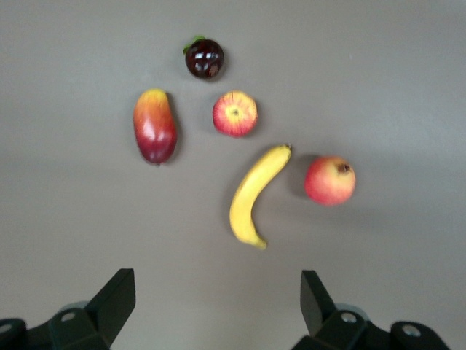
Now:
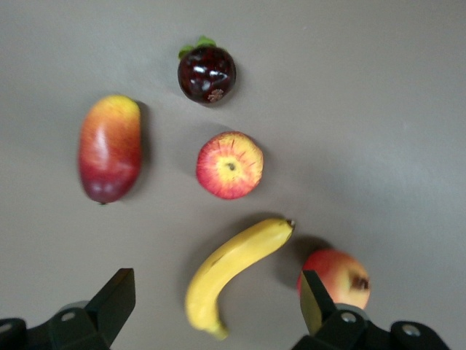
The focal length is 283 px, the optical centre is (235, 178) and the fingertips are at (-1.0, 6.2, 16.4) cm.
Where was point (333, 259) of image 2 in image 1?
[323, 161]
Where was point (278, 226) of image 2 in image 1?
[280, 149]
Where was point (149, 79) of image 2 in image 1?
[167, 75]
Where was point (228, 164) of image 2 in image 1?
[233, 112]
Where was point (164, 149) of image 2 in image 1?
[189, 119]
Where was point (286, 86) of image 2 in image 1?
[260, 52]
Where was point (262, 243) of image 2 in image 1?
[272, 164]
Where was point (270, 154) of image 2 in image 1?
[261, 102]
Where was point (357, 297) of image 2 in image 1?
[344, 179]
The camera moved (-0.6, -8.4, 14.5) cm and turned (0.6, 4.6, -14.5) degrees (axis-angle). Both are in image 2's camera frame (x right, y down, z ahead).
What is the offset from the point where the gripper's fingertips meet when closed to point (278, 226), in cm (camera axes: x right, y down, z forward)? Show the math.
Same point in image 1: (280, 149)
Lens distortion: small
Corrected for the turn = (280, 149) rotated by (-0.6, -4.6, 14.5) degrees = (263, 161)
Disparity in y = 161 - 226 = -65 px
Pixels from centre = 161 - 178 = -17 px
Depth = (focal length * move down - pixels from centre * move ahead) / disparity = (283 * (-8.4) - (-17) * 14.5) / (-65) = (-2377.2 - (-246.5)) / (-65) = -2130.7 / (-65) = 32.8 cm
Right of the camera = (x - centre x) * depth / focal length = (278 - 235) * 32.8 / 283 = 5.0 cm
Down from the camera = (y - centre y) * depth / focal length = (226 - 178) * 32.8 / 283 = 5.6 cm
Offset = (right, down, depth) - fingertips = (5.0, 5.6, 32.8) - (-1.0, 6.2, 16.4) = (6.0, -0.6, 16.4) cm
Between the fingers? no
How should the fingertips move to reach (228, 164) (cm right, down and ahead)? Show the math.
Same point in image 1: (233, 112)
Lens distortion: small
Corrected for the turn = (233, 112) rotated by (-0.6, -4.6, 14.5) degrees = (227, 114)
Disparity in y = 114 - 164 = -50 px
Pixels from centre = 114 - 178 = -64 px
Depth = (focal length * move down - pixels from centre * move ahead) / disparity = (283 * (-8.4) - (-64) * 14.5) / (-50) = (-2377.2 - (-928)) / (-50) = -1449.2 / (-50) = 29.0 cm
Right of the camera = (x - centre x) * depth / focal length = (228 - 235) * 29.0 / 283 = -0.7 cm
Down from the camera = (y - centre y) * depth / focal length = (164 - 178) * 29.0 / 283 = -1.4 cm
Offset = (right, down, depth) - fingertips = (-0.7, -1.4, 29.0) - (-1.0, 6.2, 16.4) = (0.3, -7.6, 12.6) cm
Between the fingers? no
